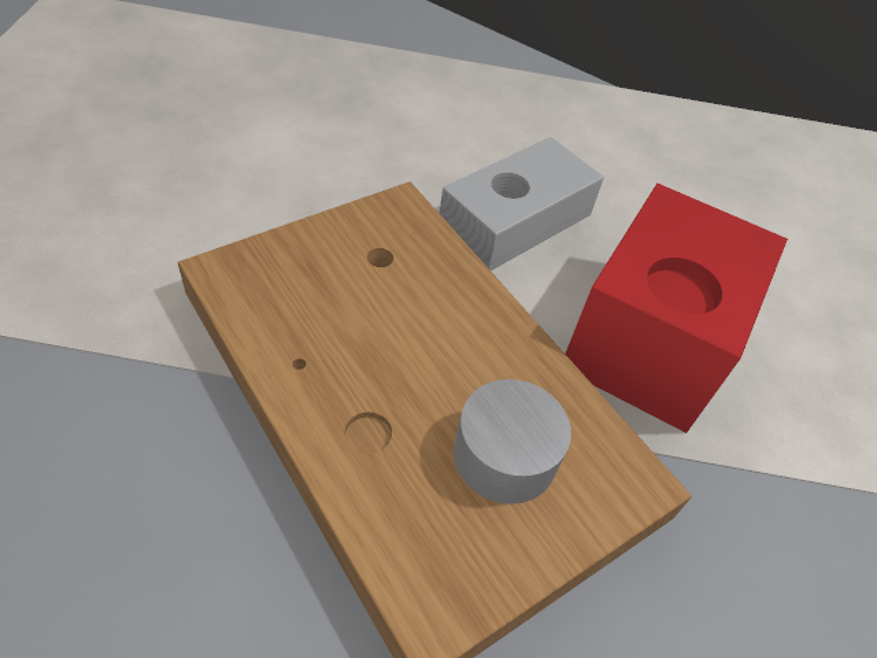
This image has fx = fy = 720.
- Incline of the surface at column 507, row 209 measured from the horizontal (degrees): 0
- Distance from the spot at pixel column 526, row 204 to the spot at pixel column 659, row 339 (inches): 4.0
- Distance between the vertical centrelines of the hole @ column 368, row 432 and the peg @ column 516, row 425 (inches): 2.0
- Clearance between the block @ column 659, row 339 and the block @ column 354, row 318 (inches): 0.3
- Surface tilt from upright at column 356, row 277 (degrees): 90
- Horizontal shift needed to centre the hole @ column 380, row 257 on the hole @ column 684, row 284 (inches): 4.9
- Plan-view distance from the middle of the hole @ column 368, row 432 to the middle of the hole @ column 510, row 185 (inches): 6.0
